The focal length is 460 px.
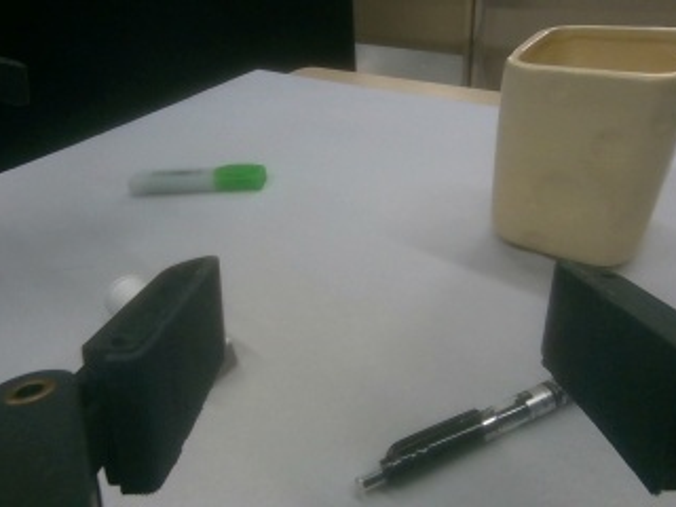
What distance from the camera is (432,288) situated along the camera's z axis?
27.0cm

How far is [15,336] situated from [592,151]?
33.8cm

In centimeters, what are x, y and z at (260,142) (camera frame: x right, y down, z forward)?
(-7.7, -11.1, 46.1)

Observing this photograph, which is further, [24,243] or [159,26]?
[159,26]

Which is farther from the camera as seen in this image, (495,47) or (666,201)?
(495,47)

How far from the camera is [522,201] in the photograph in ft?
0.862

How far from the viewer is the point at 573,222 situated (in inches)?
9.89

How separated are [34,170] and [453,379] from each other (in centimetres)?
46.7

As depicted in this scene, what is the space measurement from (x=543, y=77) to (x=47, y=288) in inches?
12.90

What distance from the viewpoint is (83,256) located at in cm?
33.5

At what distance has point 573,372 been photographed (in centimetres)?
9.0

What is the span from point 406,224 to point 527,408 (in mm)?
160

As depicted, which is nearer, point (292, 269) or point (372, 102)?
point (292, 269)

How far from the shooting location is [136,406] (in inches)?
2.55

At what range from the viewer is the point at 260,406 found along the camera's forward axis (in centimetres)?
21.8

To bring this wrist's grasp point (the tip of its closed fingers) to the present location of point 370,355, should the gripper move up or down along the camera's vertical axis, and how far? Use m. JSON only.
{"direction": "down", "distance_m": 0.046}

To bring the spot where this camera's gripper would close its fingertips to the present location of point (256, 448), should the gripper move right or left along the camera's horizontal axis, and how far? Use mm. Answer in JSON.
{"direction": "left", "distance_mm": 45}

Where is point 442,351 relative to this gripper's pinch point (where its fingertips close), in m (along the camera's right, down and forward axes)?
(0.043, 0.043, 0.119)

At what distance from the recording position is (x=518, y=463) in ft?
0.602

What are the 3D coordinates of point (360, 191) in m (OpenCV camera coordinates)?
(0.018, -0.050, 0.366)

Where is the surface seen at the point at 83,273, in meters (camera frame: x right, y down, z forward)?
(-0.177, 0.014, 0.319)

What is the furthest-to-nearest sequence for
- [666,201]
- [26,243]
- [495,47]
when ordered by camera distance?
[495,47]
[26,243]
[666,201]

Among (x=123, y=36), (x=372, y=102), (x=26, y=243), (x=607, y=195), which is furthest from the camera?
(x=123, y=36)

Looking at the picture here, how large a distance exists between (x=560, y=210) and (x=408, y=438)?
152 mm

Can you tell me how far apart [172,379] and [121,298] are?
0.680ft

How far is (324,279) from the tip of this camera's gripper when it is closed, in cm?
17.5

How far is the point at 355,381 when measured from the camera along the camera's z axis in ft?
0.734
